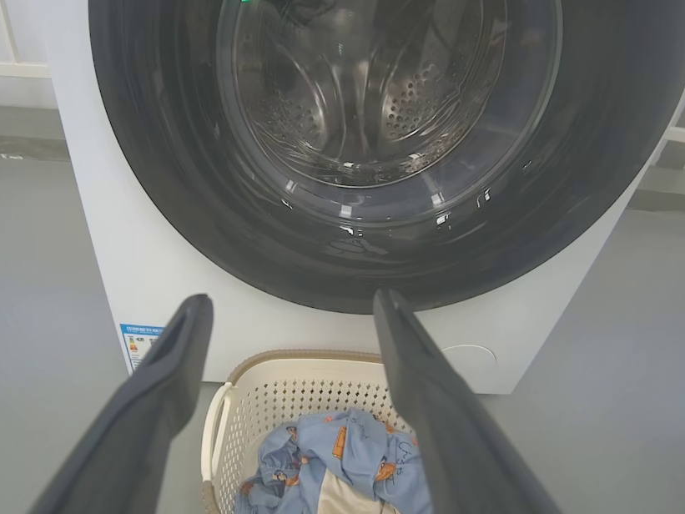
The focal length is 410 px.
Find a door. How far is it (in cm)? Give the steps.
Position in the image: (148, 148)
Opposite edges: (112, 127), (664, 127)
Span in the image = 664 - 112 = 552 px
Actual span: about 46.5 cm
Distance from the camera = focal length * actual span / span in the image = 410 * 46.5 / 552 = 34.5 cm
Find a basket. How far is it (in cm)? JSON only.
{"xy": [273, 390], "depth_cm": 52.6}
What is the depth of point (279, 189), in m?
0.432
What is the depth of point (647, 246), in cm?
106.6
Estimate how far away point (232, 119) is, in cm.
39.3
